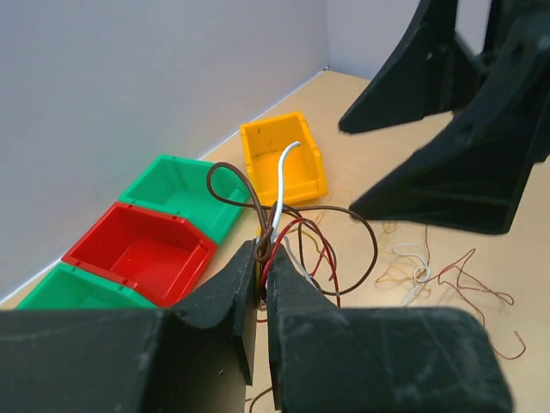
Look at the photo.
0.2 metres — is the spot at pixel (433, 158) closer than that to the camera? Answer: yes
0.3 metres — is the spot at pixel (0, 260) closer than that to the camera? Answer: no
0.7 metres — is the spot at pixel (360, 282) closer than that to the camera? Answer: yes
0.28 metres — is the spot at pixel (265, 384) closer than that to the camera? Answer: no
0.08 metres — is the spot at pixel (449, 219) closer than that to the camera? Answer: no
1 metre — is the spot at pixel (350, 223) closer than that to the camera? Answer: yes
